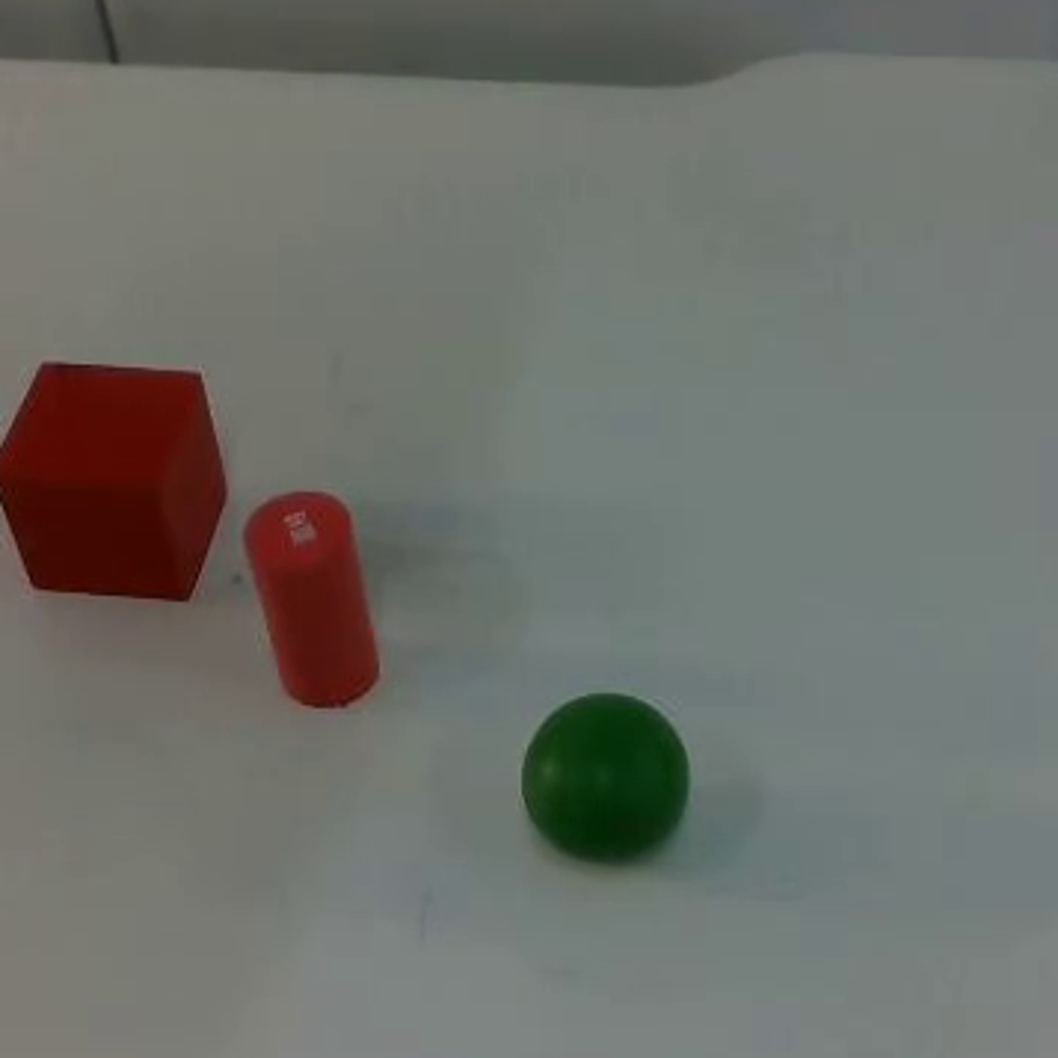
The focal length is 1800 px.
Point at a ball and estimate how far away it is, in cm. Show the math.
Location: (606, 763)
Edges: (523, 777), (689, 777)
Size in the image = 689 - 523 = 166 px
True size: about 4.2 cm
Depth = focal length * true size / size in the image = 1800 * 4.2 / 166 = 45.5 cm
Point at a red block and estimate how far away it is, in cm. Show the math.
Location: (105, 472)
Edges: (100, 591), (115, 369)
Size in the image = sqrt((115 - 100)^2 + (591 - 369)^2) = 223 px
True size: about 6.4 cm
Depth = focal length * true size / size in the image = 1800 * 6.4 / 223 = 51.7 cm
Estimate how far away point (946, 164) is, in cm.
66.0
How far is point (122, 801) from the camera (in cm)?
48.5
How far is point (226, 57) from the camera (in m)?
0.754
